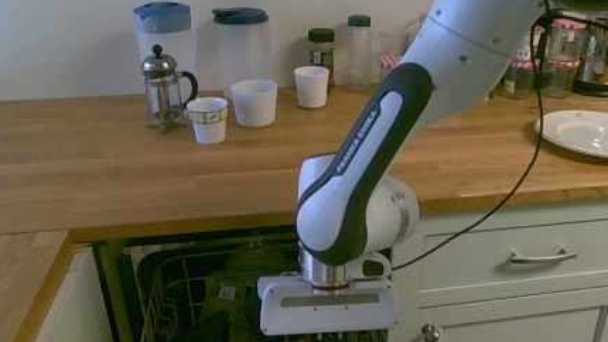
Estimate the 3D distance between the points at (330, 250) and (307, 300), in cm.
17.8
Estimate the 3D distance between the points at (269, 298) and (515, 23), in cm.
48.6
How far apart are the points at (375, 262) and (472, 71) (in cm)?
31.3
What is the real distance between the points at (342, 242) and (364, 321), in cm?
21.4
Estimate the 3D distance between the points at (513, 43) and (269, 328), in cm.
50.0
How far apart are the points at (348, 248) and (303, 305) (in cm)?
19.2
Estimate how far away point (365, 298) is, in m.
0.815
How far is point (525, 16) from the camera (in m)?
0.618
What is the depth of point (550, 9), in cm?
61.4
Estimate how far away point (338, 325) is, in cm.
81.0
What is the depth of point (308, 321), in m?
0.806
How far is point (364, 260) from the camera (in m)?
0.796
